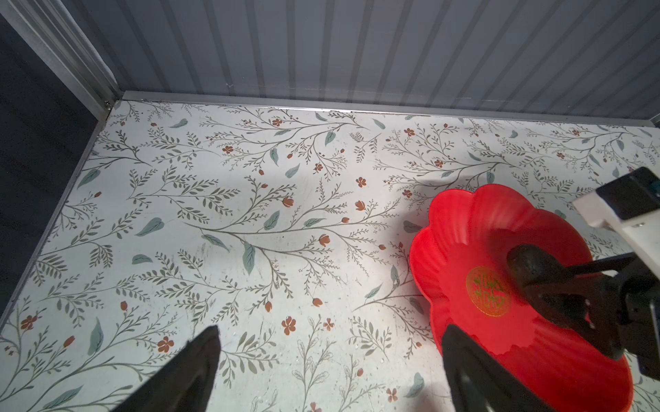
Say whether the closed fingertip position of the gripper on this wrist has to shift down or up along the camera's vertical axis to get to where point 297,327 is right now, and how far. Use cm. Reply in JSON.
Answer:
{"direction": "down", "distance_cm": 7.8}

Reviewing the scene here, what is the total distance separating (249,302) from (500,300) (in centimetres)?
31.7

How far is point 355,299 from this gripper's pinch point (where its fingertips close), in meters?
0.200

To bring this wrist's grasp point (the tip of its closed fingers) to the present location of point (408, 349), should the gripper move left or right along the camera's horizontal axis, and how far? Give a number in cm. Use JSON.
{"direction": "right", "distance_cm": 9.0}

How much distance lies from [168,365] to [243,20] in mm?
411

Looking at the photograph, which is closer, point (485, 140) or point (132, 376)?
point (132, 376)

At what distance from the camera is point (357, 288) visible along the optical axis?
0.948ft

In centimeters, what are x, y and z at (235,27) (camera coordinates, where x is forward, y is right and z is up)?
(34.7, -14.1, 25.0)

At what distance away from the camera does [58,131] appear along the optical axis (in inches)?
13.38

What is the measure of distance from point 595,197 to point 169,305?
43.0 cm

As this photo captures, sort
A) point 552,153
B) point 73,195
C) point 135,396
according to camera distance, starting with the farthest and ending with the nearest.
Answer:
point 552,153, point 73,195, point 135,396

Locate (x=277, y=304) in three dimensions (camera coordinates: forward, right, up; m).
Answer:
(0.271, -0.062, -0.108)

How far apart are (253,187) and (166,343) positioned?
194 mm

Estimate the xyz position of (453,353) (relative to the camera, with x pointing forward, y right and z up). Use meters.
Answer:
(0.085, 0.046, -0.051)

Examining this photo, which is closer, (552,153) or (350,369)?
(350,369)

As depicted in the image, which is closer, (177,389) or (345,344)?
(177,389)

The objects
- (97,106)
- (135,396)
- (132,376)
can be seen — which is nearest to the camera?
(135,396)

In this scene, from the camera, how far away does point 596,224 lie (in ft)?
0.674

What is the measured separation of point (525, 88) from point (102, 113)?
791 mm

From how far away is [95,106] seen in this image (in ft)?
1.274

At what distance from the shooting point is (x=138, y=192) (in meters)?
0.311

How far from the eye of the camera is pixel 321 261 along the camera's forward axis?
299 mm

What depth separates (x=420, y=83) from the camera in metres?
0.446

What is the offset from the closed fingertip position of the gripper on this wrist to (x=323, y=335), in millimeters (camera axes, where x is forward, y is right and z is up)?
(168, -6, -86)

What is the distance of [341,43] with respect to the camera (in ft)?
1.230

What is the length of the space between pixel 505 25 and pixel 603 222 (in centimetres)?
32.9

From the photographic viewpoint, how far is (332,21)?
0.348 meters
